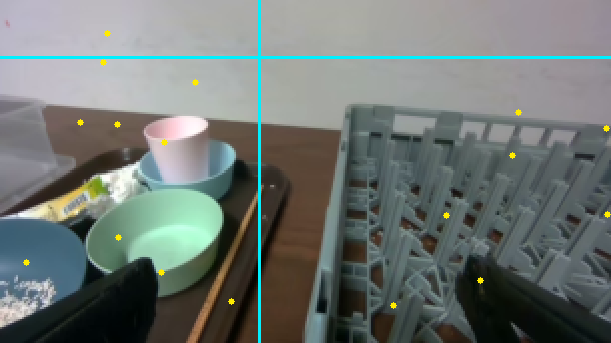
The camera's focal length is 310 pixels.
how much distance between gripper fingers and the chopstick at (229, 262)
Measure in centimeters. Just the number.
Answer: 23.1
